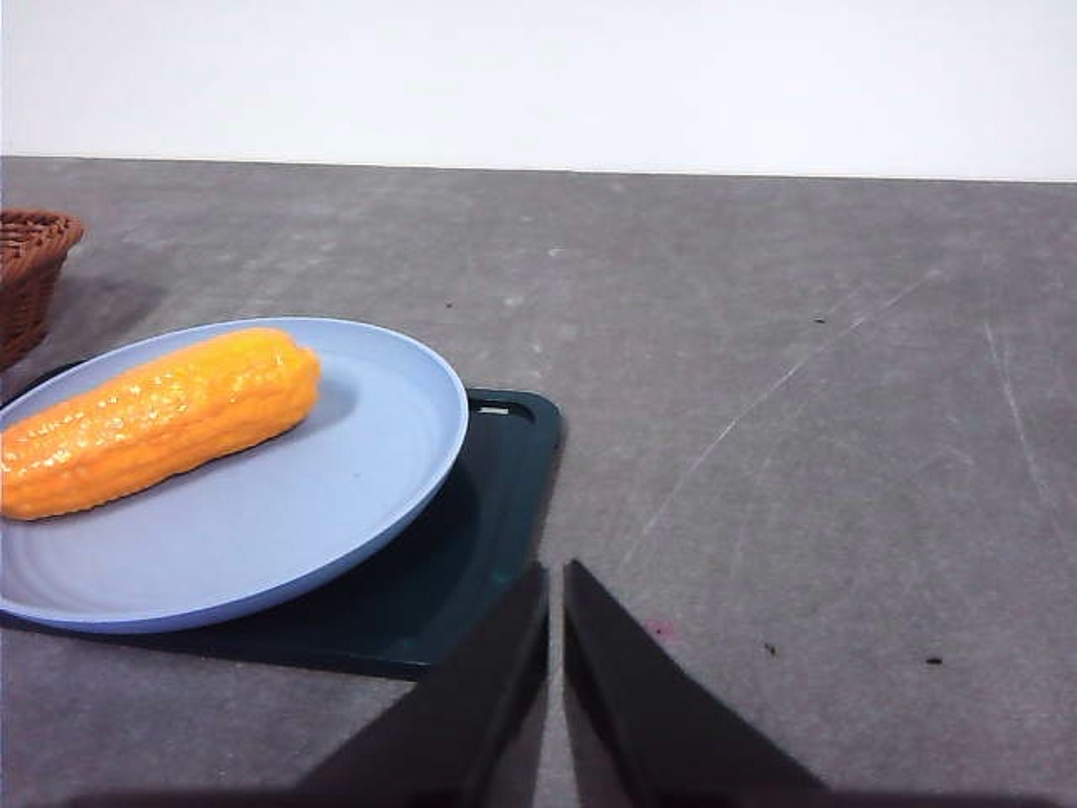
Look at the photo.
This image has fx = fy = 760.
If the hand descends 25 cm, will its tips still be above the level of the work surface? No.
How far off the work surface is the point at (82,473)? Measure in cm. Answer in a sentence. Its height is 3.3 cm.
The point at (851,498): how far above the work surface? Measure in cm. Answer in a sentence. Its height is 0.0 cm.
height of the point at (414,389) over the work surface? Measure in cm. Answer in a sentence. It's 1.6 cm up.
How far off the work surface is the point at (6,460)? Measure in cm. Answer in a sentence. Its height is 4.2 cm.
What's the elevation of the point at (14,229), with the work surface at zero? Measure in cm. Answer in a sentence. Its height is 5.5 cm.
